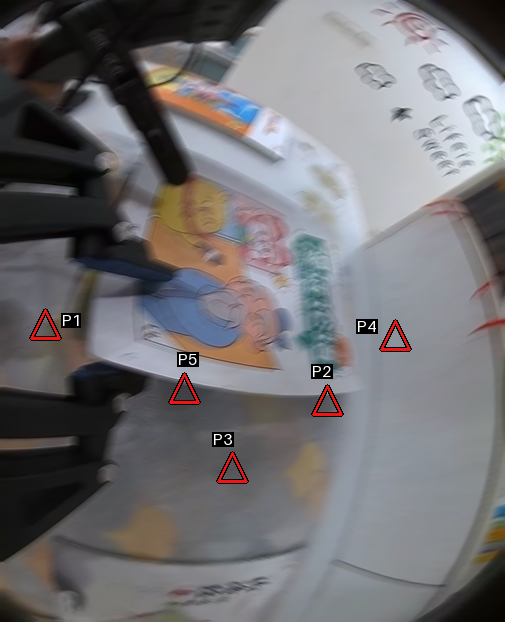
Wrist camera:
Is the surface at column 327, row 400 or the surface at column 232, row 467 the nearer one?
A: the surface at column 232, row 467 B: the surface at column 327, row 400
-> A
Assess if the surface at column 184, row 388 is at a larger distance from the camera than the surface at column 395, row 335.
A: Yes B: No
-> B
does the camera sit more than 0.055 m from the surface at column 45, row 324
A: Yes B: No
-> A
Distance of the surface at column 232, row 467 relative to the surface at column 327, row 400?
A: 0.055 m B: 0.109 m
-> B
